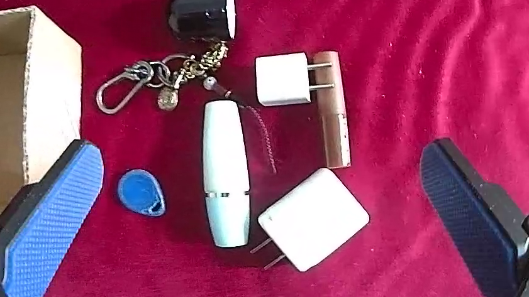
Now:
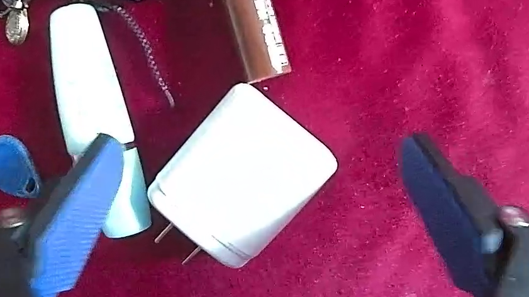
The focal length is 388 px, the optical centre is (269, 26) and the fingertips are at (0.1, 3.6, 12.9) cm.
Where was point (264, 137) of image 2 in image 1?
[333, 199]
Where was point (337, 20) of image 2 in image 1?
[379, 142]
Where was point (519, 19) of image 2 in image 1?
[484, 157]
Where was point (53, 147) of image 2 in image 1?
[184, 186]
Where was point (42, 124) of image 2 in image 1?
[179, 169]
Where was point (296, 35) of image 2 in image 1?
[357, 146]
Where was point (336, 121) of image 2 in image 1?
[371, 197]
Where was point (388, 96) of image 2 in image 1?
[399, 188]
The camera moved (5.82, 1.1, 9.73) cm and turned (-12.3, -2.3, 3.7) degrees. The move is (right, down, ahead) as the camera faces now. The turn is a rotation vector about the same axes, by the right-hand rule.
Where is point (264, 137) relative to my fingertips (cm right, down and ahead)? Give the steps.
Match in image 1: (333, 199)
Lens distortion: too large to triangulate
Depth by eye ~ 12.3 cm
Right of the camera = (x - centre x) * depth / focal length = (264 - 269) * 12.3 / 388 = -0.2 cm
Down from the camera = (y - centre y) * depth / focal length = (137 - 26) * 12.3 / 388 = 3.5 cm
Offset = (right, down, depth) - fingertips = (-0.2, 3.5, 12.3) - (0.1, 3.6, 12.9) = (-0.3, -0.1, -0.6) cm
If I closed now, would that point be between the fingertips? yes
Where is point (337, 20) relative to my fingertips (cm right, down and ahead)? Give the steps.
Match in image 1: (379, 142)
Lens distortion: too large to triangulate
Depth by eye ~ 13.9 cm
Right of the camera = (x - centre x) * depth / focal length = (337 - 269) * 13.9 / 388 = 2.4 cm
Down from the camera = (y - centre y) * depth / focal length = (20 - 26) * 13.9 / 388 = -0.2 cm
Offset = (right, down, depth) - fingertips = (2.4, -0.2, 13.9) - (0.1, 3.6, 12.9) = (2.3, -3.8, 1.0) cm
If I closed now, would that point be between the fingertips? no
